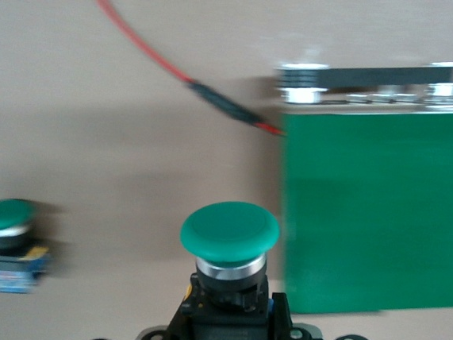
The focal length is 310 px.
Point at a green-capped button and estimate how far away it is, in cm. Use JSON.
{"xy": [230, 230], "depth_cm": 12.0}
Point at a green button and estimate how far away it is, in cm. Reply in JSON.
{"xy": [15, 212], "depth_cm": 24.9}
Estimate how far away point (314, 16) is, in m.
0.218
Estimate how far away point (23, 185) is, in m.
0.261
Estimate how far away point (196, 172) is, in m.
0.261
